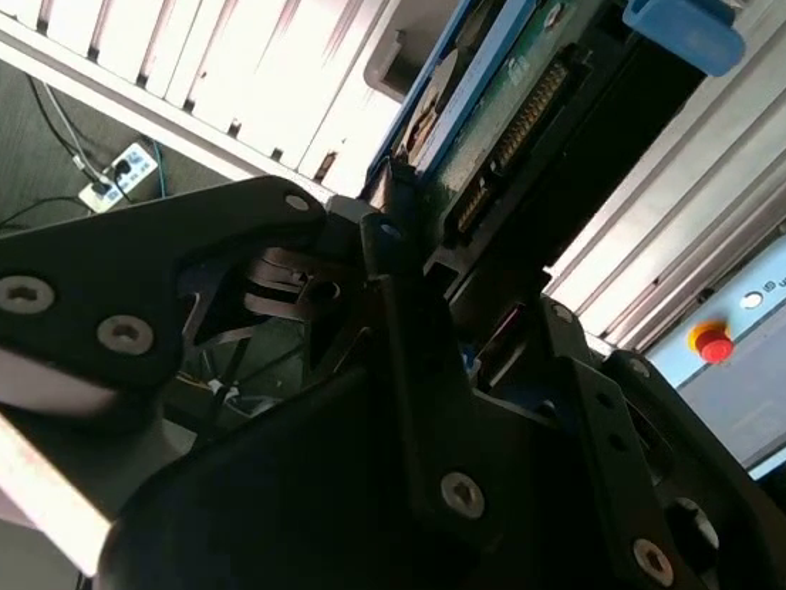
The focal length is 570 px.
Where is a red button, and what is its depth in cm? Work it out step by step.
Pixel: (714, 344)
Edges: (704, 331), (724, 360)
Size in pixels = sqrt((724 - 704)**2 + (360 - 331)**2) = 35 px
Real size ~ 3.1 cm
Depth = focal length * real size / size in pixels = 570 * 3.1 / 35 = 50.5 cm
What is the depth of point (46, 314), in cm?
6.6
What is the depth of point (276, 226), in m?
0.101
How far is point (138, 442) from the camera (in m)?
0.068
